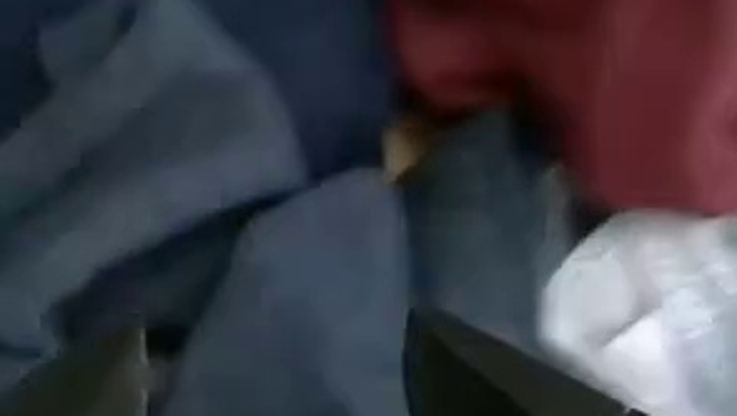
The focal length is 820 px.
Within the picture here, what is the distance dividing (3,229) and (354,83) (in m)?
0.10

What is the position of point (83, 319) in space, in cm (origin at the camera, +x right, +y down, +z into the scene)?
(-6.1, 2.4, 16.9)

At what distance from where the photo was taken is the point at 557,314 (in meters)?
0.24

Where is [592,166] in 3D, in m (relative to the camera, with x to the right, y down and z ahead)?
(0.057, -0.011, 0.226)

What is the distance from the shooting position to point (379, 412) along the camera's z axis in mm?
165

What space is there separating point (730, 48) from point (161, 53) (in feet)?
0.45

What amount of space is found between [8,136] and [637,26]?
0.518 ft

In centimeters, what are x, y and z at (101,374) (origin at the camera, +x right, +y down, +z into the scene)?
(-2.7, 1.7, 8.0)

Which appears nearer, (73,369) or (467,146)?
(73,369)

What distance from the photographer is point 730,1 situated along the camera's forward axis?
0.716ft

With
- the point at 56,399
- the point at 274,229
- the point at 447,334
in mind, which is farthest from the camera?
the point at 274,229

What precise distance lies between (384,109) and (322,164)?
3.1 centimetres

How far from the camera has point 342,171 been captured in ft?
0.71

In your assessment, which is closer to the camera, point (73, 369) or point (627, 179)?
point (73, 369)

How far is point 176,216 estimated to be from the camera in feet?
0.59

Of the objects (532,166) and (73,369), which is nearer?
(73,369)

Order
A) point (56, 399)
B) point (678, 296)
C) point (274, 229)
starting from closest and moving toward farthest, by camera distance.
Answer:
point (56, 399) < point (274, 229) < point (678, 296)

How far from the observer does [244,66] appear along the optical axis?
0.662ft

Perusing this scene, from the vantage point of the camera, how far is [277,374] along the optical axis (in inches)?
6.43

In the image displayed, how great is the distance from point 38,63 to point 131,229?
0.189 ft

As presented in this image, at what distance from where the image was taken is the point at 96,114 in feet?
0.62

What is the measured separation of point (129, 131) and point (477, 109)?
0.11m

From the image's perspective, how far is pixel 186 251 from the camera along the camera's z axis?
0.594 feet
